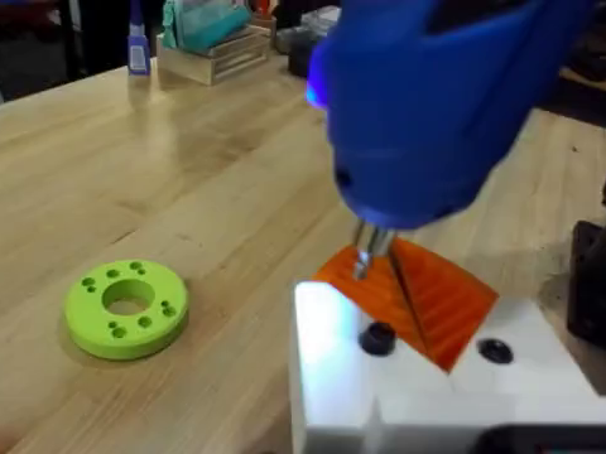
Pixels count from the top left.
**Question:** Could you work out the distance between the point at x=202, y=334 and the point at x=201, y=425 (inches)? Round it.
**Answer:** ~3 inches.

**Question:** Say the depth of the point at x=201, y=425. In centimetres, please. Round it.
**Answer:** ~29 centimetres.

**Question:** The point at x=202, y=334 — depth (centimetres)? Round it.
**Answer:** ~35 centimetres.

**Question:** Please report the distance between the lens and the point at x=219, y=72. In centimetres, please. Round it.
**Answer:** ~76 centimetres.

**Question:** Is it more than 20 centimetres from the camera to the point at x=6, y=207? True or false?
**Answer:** True.

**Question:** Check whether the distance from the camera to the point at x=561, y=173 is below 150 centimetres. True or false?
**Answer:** True.

